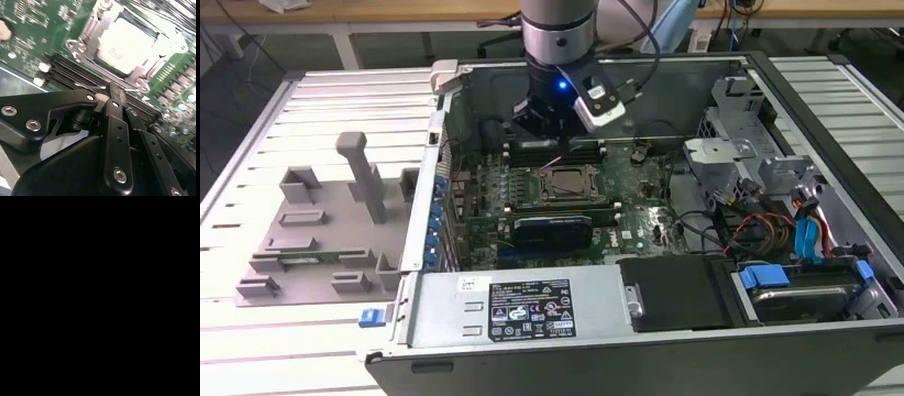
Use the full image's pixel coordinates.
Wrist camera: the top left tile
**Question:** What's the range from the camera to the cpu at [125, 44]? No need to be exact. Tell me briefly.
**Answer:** The distance between the lens and the cpu at [125, 44] is 16 cm.

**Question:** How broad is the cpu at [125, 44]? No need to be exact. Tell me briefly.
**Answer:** Edge to edge, the cpu at [125, 44] spans 5 cm.

